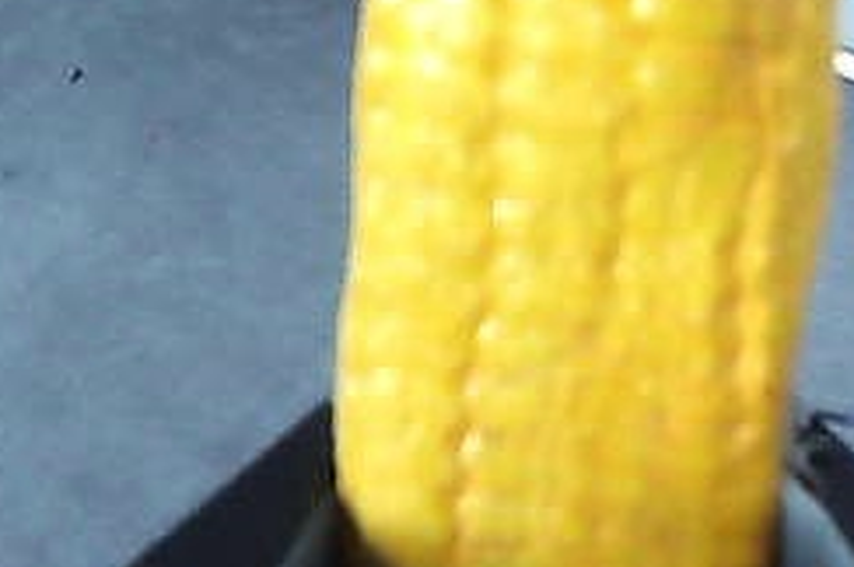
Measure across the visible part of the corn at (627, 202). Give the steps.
Real span ≈ 3.2 cm
Endpoints: (352, 181), (823, 217)
Span in the image = √((823 - 352)² + (217 - 181)²) = 472 px
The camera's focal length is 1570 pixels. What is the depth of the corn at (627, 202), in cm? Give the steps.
Depth = focal length · real span / span in the image = 1570 · 3.2 / 472 = 10.6 cm
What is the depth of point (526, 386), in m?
0.103
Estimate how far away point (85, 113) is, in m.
0.524
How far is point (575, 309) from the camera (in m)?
0.102
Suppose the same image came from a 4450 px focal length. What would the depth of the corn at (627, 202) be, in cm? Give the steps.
Depth = focal length · real span / span in the image = 4450 · 3.2 / 472 = 30.2 cm
